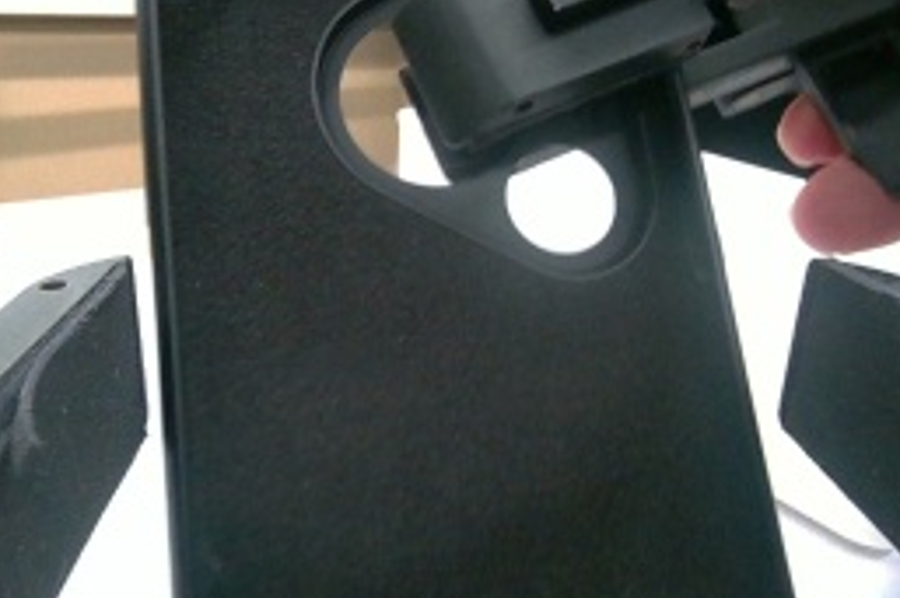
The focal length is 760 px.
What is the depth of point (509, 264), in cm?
10.1
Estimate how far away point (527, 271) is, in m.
0.101
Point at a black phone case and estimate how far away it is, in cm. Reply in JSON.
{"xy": [474, 519], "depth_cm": 9.0}
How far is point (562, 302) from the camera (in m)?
0.100
